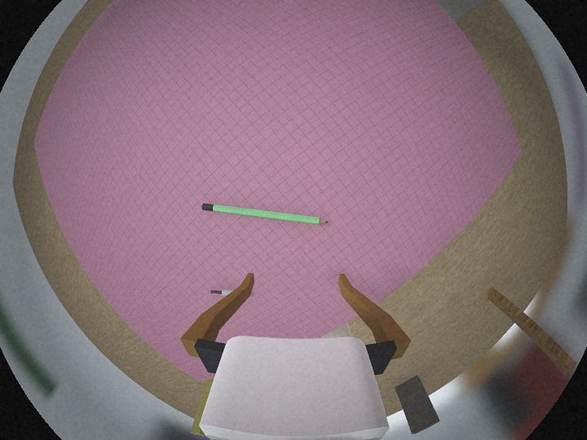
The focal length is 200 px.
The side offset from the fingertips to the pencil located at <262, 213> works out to 3.6 centimeters to the left.
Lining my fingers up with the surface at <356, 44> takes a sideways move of 7.2 centimeters to the right.
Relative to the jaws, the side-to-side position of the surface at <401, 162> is 12.3 centimeters to the right.
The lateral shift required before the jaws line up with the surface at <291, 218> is 0.6 centimeters to the left.
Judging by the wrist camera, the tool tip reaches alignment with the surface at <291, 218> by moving up.
